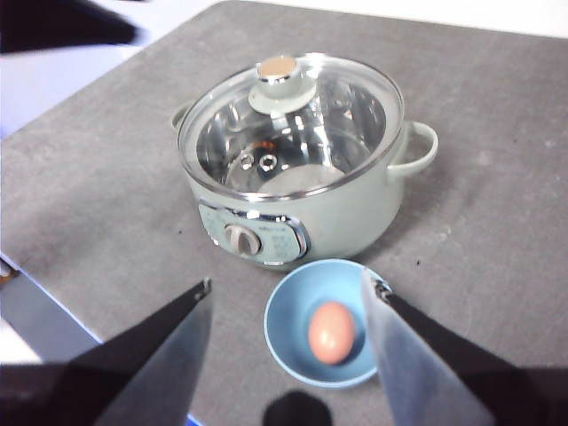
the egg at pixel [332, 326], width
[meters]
0.043 meters, roughly.

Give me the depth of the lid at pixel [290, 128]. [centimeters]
That's 50.3 centimeters.

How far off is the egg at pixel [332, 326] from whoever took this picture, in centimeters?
The egg at pixel [332, 326] sits about 36.6 centimeters away.

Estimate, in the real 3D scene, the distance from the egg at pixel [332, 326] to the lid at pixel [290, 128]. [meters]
Close to 0.254 meters.

